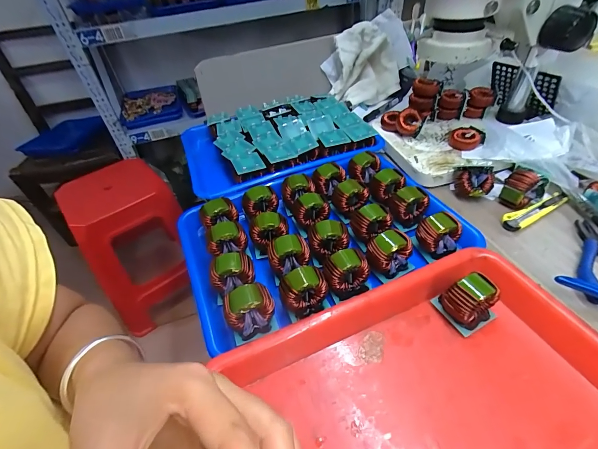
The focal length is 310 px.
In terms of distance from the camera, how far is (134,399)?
145 millimetres

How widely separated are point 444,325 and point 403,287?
0.059 meters

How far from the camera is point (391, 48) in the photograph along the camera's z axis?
698 millimetres

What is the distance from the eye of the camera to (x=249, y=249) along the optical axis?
40.6 centimetres

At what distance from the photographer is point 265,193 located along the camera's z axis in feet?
1.405

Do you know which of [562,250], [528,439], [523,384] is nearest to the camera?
[528,439]

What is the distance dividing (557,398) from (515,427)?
5.0 cm

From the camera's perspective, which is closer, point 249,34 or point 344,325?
point 344,325

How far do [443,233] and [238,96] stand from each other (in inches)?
37.91

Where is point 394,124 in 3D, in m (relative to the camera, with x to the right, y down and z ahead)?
(0.171, -0.178, 0.557)

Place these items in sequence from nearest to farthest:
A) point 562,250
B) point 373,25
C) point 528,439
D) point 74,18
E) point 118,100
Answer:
point 528,439 → point 562,250 → point 373,25 → point 74,18 → point 118,100

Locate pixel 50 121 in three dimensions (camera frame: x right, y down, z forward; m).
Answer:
(-1.273, -0.526, 1.598)

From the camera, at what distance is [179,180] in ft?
5.305

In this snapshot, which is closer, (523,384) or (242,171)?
(523,384)

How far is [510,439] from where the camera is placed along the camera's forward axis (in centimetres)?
24.9

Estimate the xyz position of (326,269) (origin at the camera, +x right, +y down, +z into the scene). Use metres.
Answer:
(0.029, 0.049, 0.337)

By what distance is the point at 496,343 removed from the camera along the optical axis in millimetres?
304

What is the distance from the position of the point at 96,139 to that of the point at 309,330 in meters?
1.802

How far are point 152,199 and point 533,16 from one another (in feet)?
3.221

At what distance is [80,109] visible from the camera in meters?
1.534

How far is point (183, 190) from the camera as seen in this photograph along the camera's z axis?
5.358ft

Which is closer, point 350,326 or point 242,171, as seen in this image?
point 350,326

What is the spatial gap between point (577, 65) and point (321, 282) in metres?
0.534
